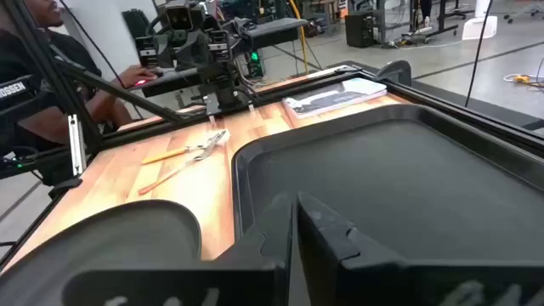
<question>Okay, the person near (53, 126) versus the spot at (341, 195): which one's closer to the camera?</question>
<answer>The nearer one is the spot at (341, 195).</answer>
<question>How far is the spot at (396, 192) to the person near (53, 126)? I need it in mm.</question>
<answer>~853 millimeters</answer>
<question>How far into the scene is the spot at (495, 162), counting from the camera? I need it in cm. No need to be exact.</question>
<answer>The depth is 35 centimeters.</answer>
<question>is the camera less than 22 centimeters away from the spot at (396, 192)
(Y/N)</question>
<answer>N.</answer>
